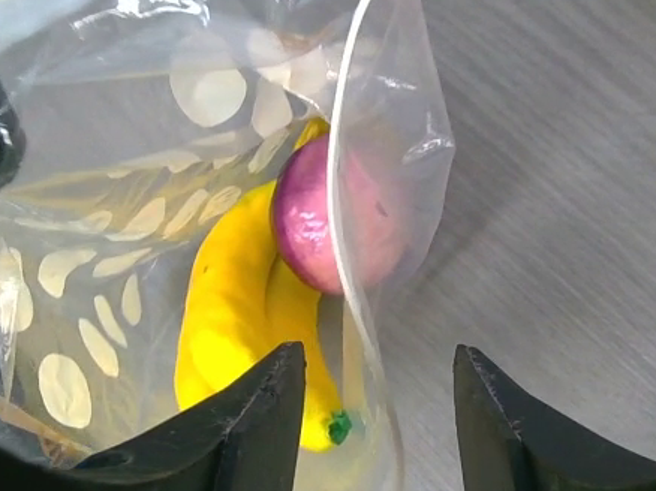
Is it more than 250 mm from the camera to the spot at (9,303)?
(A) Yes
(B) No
A
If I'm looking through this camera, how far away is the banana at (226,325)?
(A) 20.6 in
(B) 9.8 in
B
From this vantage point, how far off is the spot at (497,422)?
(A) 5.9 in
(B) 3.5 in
B
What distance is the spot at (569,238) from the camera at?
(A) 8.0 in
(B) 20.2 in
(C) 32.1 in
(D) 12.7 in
D
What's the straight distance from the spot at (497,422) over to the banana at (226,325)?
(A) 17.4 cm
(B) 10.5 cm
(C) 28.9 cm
A
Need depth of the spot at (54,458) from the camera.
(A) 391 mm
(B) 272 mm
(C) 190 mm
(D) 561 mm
A
